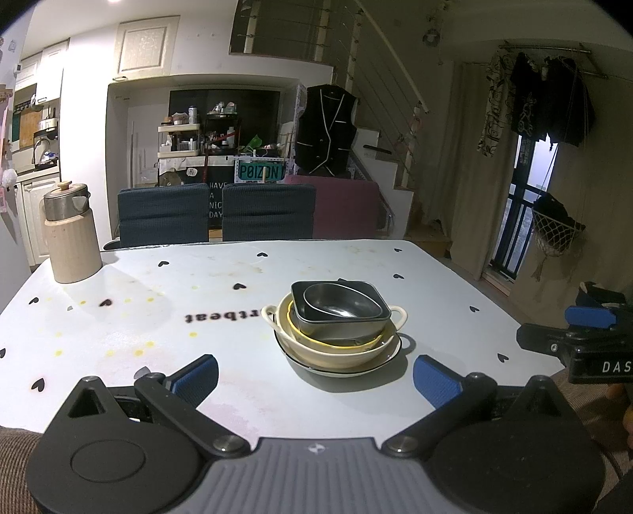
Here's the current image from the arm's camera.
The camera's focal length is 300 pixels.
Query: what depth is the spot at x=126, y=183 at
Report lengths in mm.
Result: 2056 mm
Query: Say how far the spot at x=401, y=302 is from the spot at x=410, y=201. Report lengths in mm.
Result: 2233 mm
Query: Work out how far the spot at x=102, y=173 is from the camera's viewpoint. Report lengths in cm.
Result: 162.9 cm
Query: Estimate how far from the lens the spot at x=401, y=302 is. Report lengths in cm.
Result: 62.3 cm
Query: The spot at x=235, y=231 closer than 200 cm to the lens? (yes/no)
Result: Yes
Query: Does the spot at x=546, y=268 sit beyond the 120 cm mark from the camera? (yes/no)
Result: Yes
